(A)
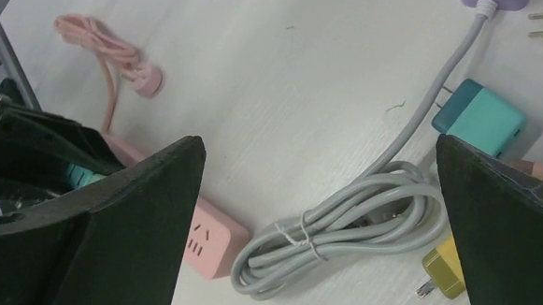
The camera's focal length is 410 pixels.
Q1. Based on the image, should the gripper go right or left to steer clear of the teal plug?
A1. Left

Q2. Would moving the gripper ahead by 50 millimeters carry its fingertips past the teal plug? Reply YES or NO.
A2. NO

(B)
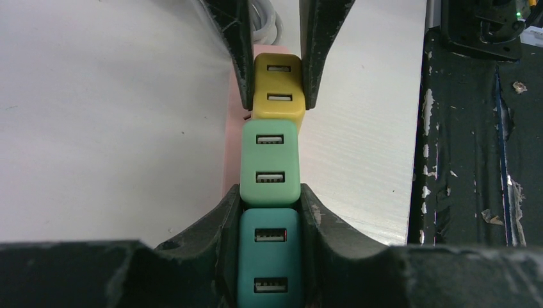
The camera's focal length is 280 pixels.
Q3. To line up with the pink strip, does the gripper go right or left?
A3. Left

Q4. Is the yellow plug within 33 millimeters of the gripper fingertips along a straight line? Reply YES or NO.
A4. NO

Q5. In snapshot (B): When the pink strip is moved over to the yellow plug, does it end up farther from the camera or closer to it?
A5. Closer

